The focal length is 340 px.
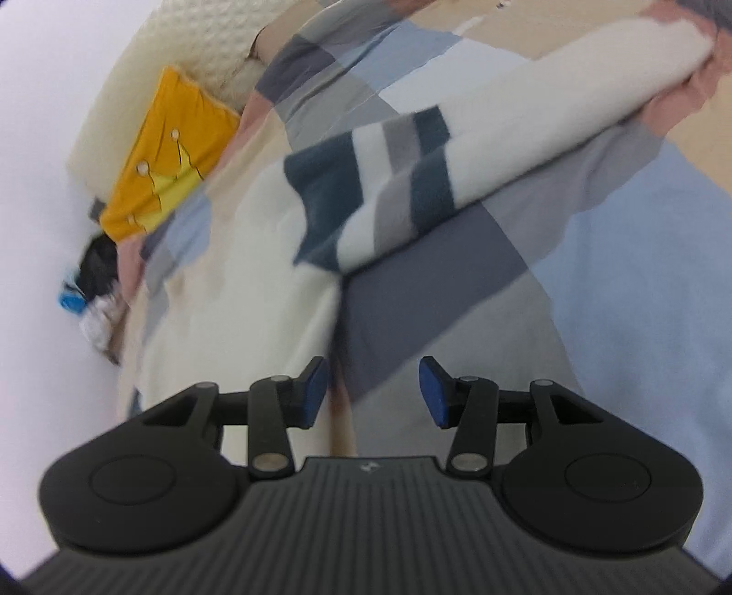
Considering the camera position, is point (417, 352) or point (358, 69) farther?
point (358, 69)

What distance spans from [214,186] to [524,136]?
0.672m

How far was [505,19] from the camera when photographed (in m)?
0.357

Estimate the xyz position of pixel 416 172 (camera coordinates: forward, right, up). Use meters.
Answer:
(0.257, 0.033, 0.088)

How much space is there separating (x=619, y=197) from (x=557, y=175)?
0.053 m

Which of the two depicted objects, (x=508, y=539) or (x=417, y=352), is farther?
(x=417, y=352)

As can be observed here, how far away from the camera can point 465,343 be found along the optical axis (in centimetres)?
21.4

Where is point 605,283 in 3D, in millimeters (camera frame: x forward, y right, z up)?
(170, 137, 1)

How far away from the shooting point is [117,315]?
1065mm

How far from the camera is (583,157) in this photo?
210 mm

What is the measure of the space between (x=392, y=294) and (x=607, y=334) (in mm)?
164

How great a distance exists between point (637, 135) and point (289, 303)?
318 millimetres

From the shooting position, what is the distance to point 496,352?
198 mm

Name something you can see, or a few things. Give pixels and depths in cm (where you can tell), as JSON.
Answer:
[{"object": "sweater", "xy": [275, 298]}, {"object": "pillow", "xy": [160, 156], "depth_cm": 83.3}, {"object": "bed", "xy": [618, 256], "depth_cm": 17.0}]

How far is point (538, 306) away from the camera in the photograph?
0.631 feet

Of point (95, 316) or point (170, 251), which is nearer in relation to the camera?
point (170, 251)

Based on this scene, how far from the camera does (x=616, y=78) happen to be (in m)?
0.184

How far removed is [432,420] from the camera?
20.4cm
